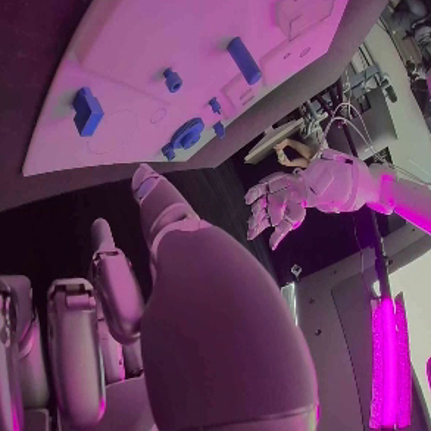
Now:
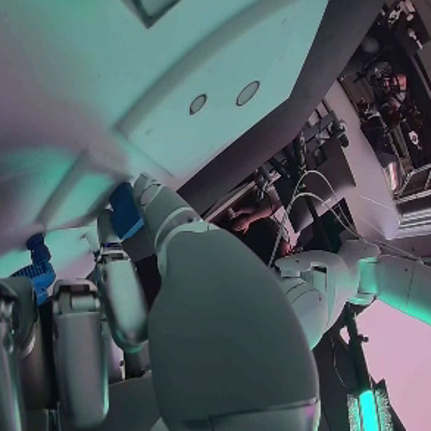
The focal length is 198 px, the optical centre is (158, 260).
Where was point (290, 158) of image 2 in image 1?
[335, 99]
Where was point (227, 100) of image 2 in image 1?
[295, 56]
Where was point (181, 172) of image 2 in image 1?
[269, 87]
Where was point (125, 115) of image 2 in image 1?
[264, 58]
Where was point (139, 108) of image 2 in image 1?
[269, 56]
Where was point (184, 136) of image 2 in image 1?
[277, 69]
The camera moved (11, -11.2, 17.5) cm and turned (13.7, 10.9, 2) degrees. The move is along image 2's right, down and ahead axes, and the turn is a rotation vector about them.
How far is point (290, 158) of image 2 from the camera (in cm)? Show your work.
Match in image 1: (335, 99)
Lens distortion: too large to triangulate
Depth by eye ≈ 62.0 cm
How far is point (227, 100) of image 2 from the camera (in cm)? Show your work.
Match in image 1: (295, 56)
Lens distortion: too large to triangulate
Depth by eye ≈ 11.1 cm
